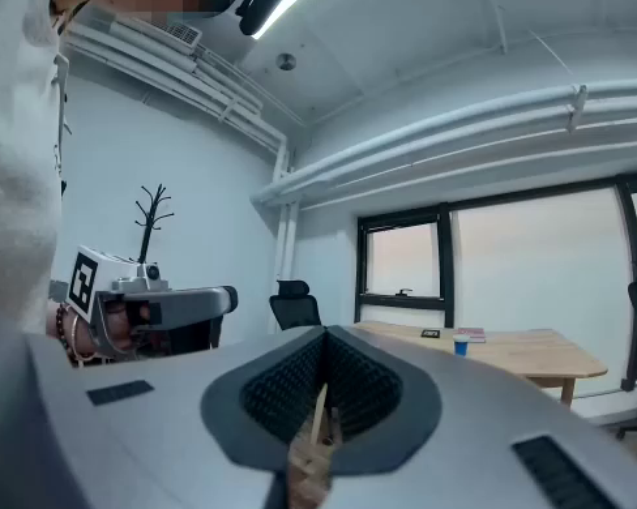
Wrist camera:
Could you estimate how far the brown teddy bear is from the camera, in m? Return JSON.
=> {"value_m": null}
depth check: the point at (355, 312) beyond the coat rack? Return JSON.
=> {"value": true}
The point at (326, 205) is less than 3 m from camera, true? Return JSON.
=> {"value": true}
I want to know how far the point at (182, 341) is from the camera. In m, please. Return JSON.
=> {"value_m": 0.20}
